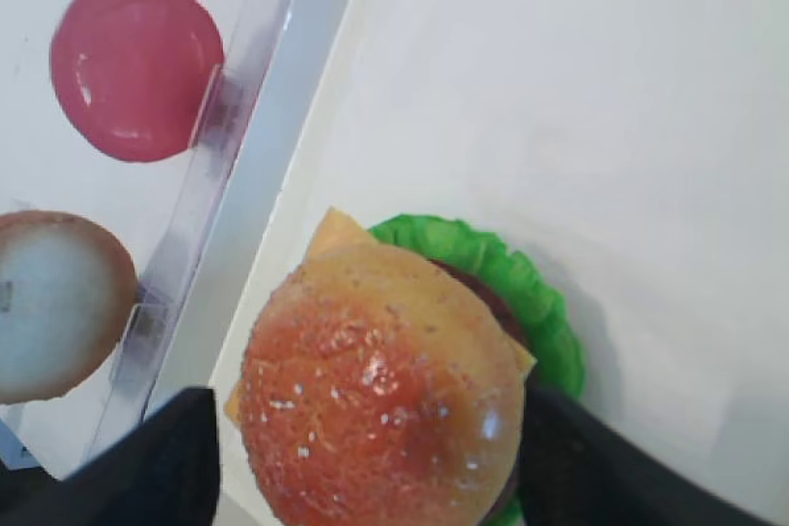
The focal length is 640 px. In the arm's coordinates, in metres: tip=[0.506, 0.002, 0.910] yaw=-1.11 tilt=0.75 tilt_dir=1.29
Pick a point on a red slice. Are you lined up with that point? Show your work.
Red slice: at (133, 62)
Going straight down, the gripper lands at: (379, 426)
Gap right in the image ≈ -0.167 m
Gap up in the image ≈ 0.142 m
Image right, in the arm's axes = (cos(yaw), sin(yaw)) = (cos(-1.11), sin(-1.11)) = (0.445, -0.896)
Image up, in the arm's axes = (-sin(yaw), cos(yaw)) = (0.896, 0.445)
Move = gap right * image right + gap up * image up = -0.167 * (0.445, -0.896) + 0.142 * (0.896, 0.445) = (0.053, 0.213) m
Target = tip + move = (0.506, 0.002) + (0.053, 0.213) = (0.559, 0.215) m
Distance to move = sqrt(0.053^2 + 0.213^2) = 0.219 m
Lined up (within 0.02 m)? 0.219 >= 0.02, so no
